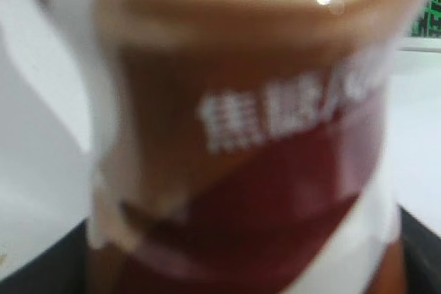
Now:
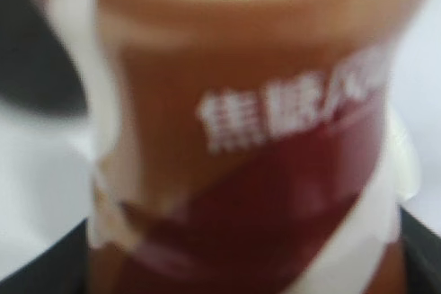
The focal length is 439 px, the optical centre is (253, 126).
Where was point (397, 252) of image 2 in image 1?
on the gripper
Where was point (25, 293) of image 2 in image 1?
on the gripper
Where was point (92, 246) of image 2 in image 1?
on the gripper
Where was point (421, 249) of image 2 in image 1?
on the gripper
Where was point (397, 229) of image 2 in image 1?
on the gripper
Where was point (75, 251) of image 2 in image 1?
on the gripper
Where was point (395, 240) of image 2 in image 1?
on the gripper
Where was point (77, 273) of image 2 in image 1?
on the gripper
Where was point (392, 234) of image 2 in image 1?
on the gripper
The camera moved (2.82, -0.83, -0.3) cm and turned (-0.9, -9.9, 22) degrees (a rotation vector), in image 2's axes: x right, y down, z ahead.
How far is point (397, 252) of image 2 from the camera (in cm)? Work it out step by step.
In image 1: it moves with the camera, so can't triangulate
Depth ≈ 8.8 cm
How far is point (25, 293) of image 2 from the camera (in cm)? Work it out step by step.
In image 1: it moves with the camera, so can't triangulate
Depth ≈ 7.2 cm
